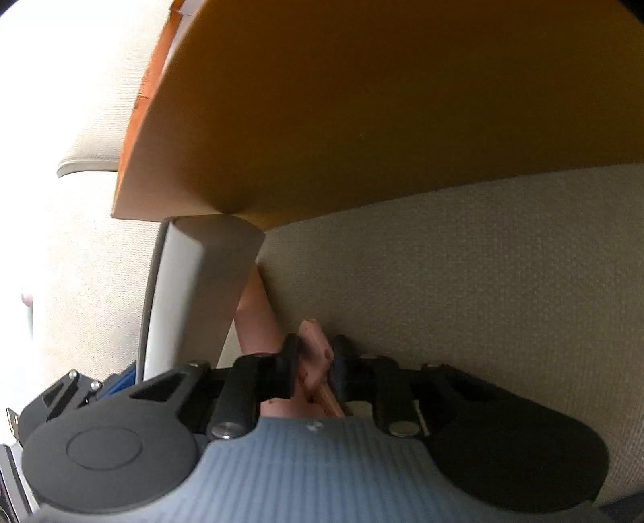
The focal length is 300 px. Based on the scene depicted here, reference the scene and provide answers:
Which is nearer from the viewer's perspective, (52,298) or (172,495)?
(172,495)

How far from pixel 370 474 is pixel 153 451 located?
0.043 metres

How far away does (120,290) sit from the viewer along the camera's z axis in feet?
1.361

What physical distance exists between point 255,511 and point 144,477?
2.2cm

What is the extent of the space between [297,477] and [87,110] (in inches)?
26.82

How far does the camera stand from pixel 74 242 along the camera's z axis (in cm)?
39.5

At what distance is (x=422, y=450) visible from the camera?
0.167 feet

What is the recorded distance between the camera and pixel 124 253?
1.374 feet

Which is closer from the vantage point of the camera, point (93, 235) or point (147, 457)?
point (147, 457)

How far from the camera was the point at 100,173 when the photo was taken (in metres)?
0.408

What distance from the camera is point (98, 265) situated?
0.404 meters

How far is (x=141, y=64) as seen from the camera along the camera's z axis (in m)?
0.431

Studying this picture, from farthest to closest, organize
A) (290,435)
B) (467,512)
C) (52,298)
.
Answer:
(52,298)
(290,435)
(467,512)

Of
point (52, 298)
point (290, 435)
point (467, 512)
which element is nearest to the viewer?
point (467, 512)

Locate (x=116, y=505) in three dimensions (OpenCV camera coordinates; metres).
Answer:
(-0.033, 0.038, 0.032)

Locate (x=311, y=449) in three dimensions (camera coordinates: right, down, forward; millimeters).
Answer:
(0, 34, 53)

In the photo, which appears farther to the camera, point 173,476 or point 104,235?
point 104,235

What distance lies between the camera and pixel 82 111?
0.407 metres

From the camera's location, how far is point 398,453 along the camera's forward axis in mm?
51

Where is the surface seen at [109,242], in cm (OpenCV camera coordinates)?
(-32.9, -5.8, 41.0)

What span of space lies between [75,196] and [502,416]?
1.973 feet

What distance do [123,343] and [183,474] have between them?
472mm
